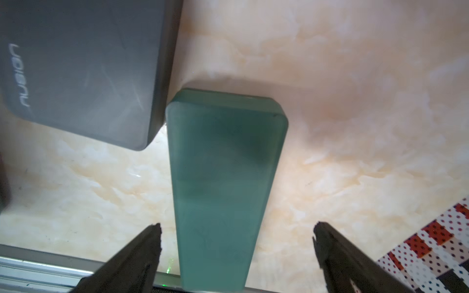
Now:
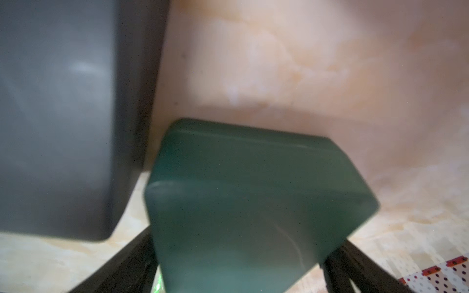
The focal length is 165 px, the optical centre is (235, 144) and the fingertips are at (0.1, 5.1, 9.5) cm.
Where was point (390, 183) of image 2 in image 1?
[328, 134]
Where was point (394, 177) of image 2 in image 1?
[329, 129]
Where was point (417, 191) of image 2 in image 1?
[352, 142]
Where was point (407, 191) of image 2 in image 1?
[345, 143]
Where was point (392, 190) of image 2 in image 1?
[331, 141]
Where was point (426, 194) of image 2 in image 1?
[361, 145]
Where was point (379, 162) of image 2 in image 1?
[312, 116]
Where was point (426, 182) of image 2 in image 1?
[356, 134]
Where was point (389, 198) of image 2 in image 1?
[333, 148]
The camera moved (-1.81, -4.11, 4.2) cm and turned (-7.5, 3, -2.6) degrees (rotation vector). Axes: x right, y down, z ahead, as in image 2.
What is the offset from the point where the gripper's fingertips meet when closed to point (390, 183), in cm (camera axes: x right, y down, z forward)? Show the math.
In image 1: (328, 134)
Lens distortion: small
With the camera's turn undone = (328, 134) rotated by (7.5, -3, 2.6) degrees = (319, 117)
Shift in x = 319 - 390 = -71 px
Pixels from centre = 319 - 235 = 84 px
Depth = (focal length · move right - pixels from centre · move ahead) / shift = (165 · (-1.81) - 84 · 4.2) / (-71) = (-298.65 - 352.8) / (-71) = -651.45 / (-71) = 9.2 cm
Right of the camera = (x - centre x) · depth / focal length = (390 - 235) · 9.2 / 165 = 8.6 cm
Down from the camera = (y - centre y) · depth / focal length = (183 - 144) · 9.2 / 165 = 2.2 cm
From the fingertips = (right, down, depth) - fingertips = (8.6, 2.2, 9.2) - (0.1, 5.1, 9.5) = (8.5, -2.9, -0.3) cm
Between the fingers? no
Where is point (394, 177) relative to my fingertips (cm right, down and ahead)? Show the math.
In image 1: (329, 129)
Lens distortion: small
With the camera's turn undone = (329, 129) rotated by (7.5, -3, 2.6) degrees = (321, 112)
Shift in x = 321 - 394 = -73 px
Pixels from centre = 321 - 235 = 86 px
Depth = (focal length · move right - pixels from centre · move ahead) / shift = (165 · (-1.81) - 86 · 4.2) / (-73) = (-298.65 - 361.2) / (-73) = -659.85 / (-73) = 9.0 cm
Right of the camera = (x - centre x) · depth / focal length = (394 - 235) · 9.0 / 165 = 8.7 cm
Down from the camera = (y - centre y) · depth / focal length = (177 - 144) · 9.0 / 165 = 1.8 cm
From the fingertips = (right, down, depth) - fingertips = (8.7, 1.8, 9.0) - (0.1, 5.1, 9.5) = (8.6, -3.3, -0.5) cm
Between the fingers? no
